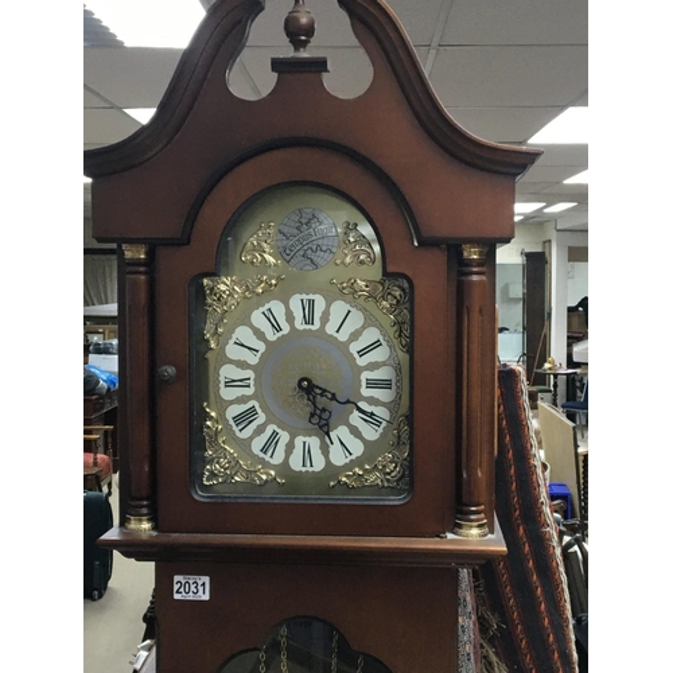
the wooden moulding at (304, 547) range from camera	123 centimeters
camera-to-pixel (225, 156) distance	124 centimeters
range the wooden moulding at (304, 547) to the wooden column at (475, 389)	27 centimeters
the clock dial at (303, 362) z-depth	127 centimeters
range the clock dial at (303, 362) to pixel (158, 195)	26 centimeters
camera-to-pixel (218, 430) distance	128 centimeters
